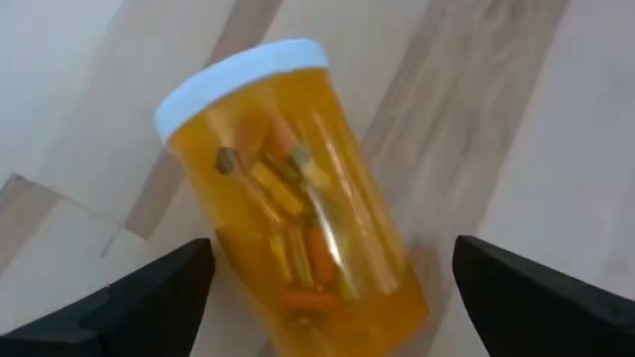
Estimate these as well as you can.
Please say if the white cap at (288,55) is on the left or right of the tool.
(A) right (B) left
B
